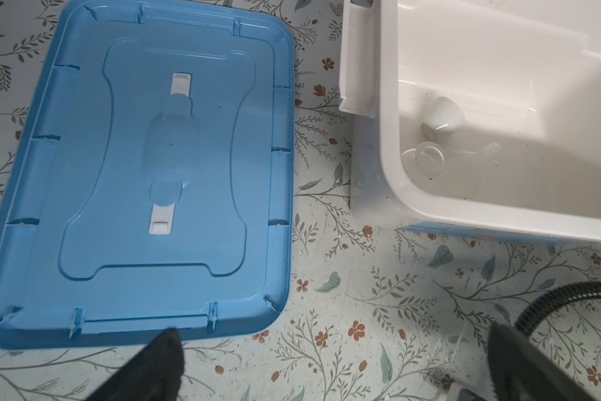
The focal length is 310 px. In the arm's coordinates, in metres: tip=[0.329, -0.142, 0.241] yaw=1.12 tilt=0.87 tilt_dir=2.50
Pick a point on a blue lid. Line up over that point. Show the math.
Blue lid: pixel (141, 176)
Spot straight below the gripper: (281, 315)
Error right in the picture: about -0.144 m
Error up in the picture: about 0.118 m
Picture right, in the arm's axes = (cos(yaw), sin(yaw)) = (cos(1.12), sin(1.12)) = (0.436, 0.900)
Picture up, in the arm's axes = (-sin(yaw), cos(yaw)) = (-0.900, 0.436)
Move = error right * picture right + error up * picture up = -0.144 * (0.436, 0.900) + 0.118 * (-0.900, 0.436) = (-0.169, -0.078) m
Target = tip + move = (0.329, -0.142) + (-0.169, -0.078) = (0.160, -0.220) m
Length of the move = sqrt((-0.169)^2 + (-0.078)^2) = 0.186 m
Lined up before moving (within 0.02 m)? 0.186 >= 0.02, so no
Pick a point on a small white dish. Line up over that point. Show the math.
Small white dish: pixel (443, 113)
Spot straight below the gripper: (281, 315)
Error right in the picture: about 0.173 m
Error up in the picture: about 0.201 m
Picture right, in the arm's axes = (cos(yaw), sin(yaw)) = (cos(1.12), sin(1.12)) = (0.436, 0.900)
Picture up, in the arm's axes = (-sin(yaw), cos(yaw)) = (-0.900, 0.436)
Move = error right * picture right + error up * picture up = 0.173 * (0.436, 0.900) + 0.201 * (-0.900, 0.436) = (-0.105, 0.243) m
Target = tip + move = (0.329, -0.142) + (-0.105, 0.243) = (0.224, 0.101) m
Length of the move = sqrt((-0.105)^2 + 0.243^2) = 0.265 m
Lined up before moving (within 0.02 m)? 0.265 >= 0.02, so no
